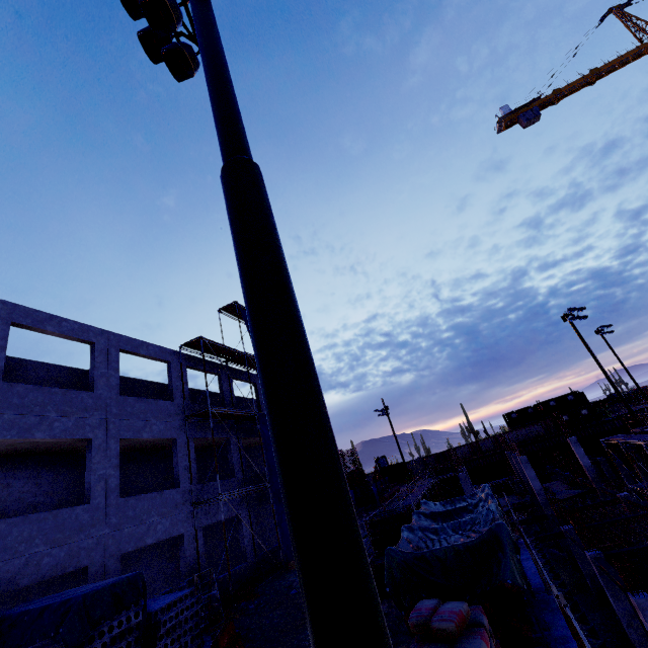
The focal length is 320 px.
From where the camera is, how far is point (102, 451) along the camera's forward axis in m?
12.2

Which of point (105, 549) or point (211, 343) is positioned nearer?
point (105, 549)

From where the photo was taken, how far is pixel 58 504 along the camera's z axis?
1366cm

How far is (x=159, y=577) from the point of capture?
1619 centimetres

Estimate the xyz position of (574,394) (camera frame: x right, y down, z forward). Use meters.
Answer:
(41.84, 11.75, 54.09)

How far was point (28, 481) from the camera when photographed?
13094mm

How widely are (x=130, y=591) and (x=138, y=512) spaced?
236 inches

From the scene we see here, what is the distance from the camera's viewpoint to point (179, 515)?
1403 cm

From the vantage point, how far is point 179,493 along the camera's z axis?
14477 millimetres

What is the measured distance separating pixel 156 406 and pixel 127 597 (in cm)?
903

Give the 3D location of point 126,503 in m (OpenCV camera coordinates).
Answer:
(-7.46, 6.77, 12.21)

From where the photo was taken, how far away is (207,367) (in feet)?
64.8

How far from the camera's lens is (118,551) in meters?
11.4

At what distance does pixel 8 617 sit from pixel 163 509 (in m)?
6.72

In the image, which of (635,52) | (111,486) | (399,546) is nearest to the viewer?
(399,546)

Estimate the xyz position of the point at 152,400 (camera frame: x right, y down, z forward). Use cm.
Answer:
(-803, 358, 1516)

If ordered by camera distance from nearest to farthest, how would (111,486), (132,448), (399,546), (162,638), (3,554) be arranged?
(399,546), (162,638), (3,554), (111,486), (132,448)

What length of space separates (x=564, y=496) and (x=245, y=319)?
30710 millimetres

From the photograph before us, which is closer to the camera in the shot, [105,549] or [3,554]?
[3,554]

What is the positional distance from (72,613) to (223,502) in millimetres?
10894

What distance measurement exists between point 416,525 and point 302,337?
324 inches

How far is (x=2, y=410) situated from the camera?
10.0 m

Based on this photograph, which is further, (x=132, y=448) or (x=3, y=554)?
(x=132, y=448)
